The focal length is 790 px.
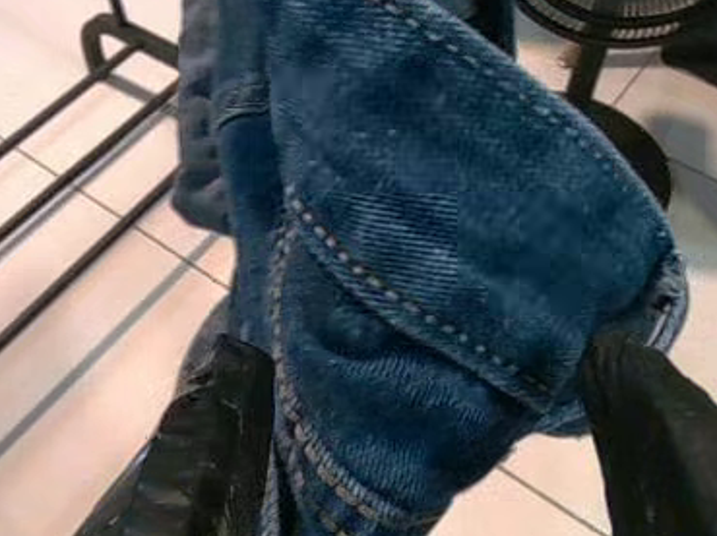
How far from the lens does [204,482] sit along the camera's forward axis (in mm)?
73

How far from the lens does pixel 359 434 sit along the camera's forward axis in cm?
10.9

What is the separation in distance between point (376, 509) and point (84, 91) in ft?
3.527

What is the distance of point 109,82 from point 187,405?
3.811ft

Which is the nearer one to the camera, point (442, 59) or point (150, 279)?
point (442, 59)

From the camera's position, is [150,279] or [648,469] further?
[150,279]

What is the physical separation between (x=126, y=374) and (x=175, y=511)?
0.878m

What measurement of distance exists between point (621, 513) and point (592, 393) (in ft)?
0.047

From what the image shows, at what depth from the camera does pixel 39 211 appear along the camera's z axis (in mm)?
1019

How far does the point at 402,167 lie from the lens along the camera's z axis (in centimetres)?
9.6

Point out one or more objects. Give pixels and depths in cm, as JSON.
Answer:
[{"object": "hanging denim", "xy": [431, 225], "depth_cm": 9.8}]

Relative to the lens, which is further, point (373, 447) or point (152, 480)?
point (373, 447)

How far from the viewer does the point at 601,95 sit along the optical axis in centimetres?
116.6

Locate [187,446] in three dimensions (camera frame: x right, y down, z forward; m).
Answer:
(-0.017, 0.018, 0.077)

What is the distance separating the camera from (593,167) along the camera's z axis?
0.094 meters

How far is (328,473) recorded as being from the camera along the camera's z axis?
0.370 ft

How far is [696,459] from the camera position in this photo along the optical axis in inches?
2.95

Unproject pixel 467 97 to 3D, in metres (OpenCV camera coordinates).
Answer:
(0.012, -0.020, 0.090)
